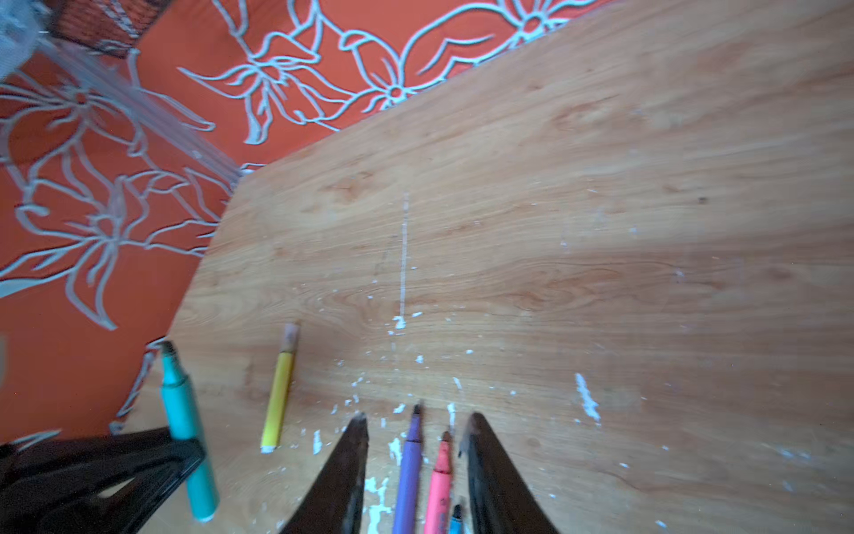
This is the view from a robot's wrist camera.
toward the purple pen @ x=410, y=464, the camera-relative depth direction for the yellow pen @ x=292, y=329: closer
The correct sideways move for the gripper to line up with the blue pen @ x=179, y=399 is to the left.
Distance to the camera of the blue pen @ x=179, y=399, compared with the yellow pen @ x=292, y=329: closer.
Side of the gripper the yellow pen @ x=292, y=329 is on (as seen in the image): left
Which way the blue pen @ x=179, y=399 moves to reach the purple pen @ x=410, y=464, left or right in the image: right.
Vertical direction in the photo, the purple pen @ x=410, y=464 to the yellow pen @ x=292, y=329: up.
